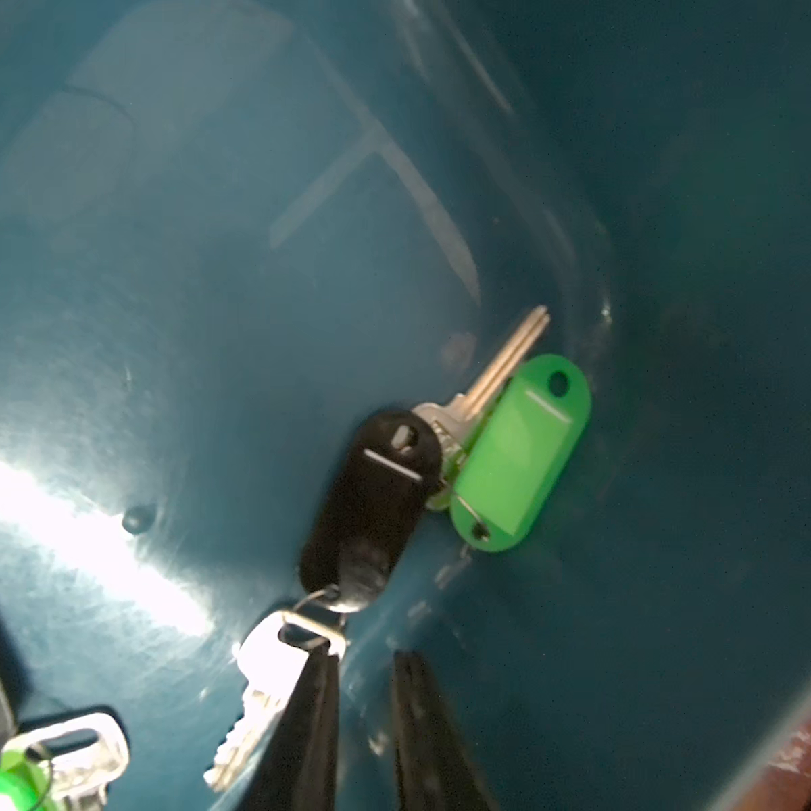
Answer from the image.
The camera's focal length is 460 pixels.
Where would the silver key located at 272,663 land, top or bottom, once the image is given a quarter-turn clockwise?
top

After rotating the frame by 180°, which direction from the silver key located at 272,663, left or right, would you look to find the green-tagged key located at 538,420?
left

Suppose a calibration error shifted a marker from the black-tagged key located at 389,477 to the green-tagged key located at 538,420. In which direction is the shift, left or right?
right

